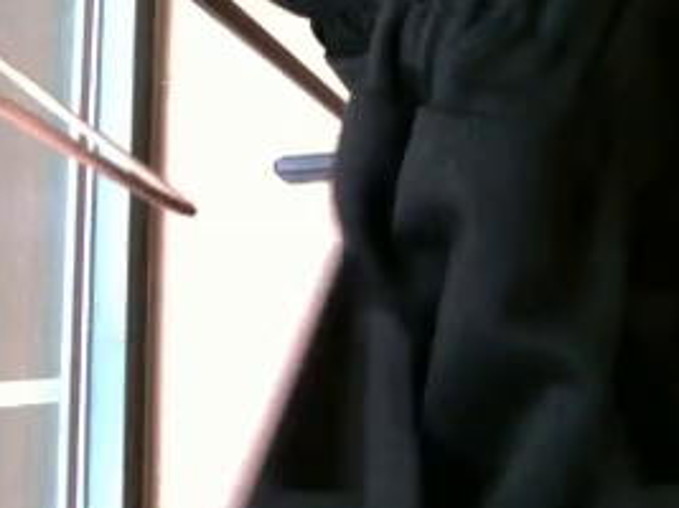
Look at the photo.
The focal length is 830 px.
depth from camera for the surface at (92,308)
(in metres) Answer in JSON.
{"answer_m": 1.32}

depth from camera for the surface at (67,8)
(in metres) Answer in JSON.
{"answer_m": 1.24}

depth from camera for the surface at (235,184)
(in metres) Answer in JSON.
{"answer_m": 1.37}

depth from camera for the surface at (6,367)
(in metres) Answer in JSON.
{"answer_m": 1.17}

